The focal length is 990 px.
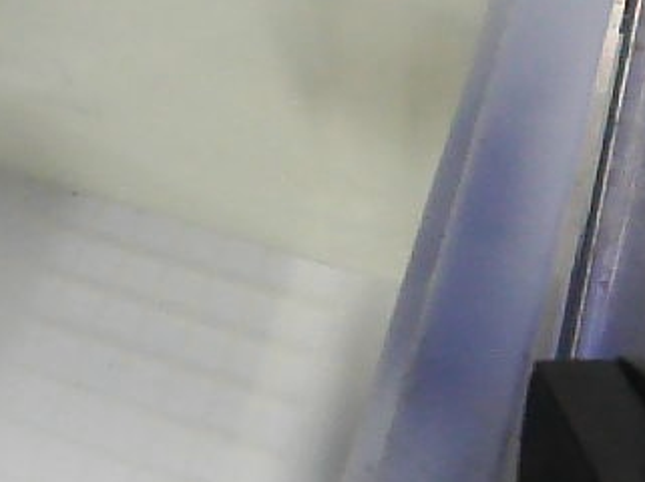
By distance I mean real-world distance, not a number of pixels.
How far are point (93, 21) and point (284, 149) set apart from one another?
7.2 centimetres

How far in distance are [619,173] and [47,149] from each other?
0.681 feet

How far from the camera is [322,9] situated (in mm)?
241

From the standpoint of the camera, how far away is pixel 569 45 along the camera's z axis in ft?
0.587

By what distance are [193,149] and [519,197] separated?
182mm

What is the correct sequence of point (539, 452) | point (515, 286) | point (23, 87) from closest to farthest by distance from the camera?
point (539, 452), point (515, 286), point (23, 87)

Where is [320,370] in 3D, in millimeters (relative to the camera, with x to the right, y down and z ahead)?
(-1, 47, 366)

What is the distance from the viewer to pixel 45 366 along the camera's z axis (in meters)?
0.380

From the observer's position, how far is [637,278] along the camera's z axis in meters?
0.326

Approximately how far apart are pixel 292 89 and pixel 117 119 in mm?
81

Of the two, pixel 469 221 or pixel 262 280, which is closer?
pixel 469 221

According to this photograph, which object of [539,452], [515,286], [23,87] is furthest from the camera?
[23,87]

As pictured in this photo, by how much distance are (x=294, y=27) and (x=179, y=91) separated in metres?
0.060

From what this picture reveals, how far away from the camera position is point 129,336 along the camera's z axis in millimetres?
383

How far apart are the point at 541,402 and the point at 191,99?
206 millimetres

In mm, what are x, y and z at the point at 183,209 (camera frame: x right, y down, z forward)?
(-54, -12, 387)

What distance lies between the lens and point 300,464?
1.127 ft

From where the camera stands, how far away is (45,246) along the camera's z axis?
0.398 meters

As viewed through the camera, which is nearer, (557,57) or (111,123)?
(557,57)

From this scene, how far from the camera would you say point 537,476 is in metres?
0.117

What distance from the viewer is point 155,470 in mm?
359

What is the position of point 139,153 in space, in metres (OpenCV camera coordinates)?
(-0.065, -0.031, 0.350)

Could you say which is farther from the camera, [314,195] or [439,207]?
[314,195]
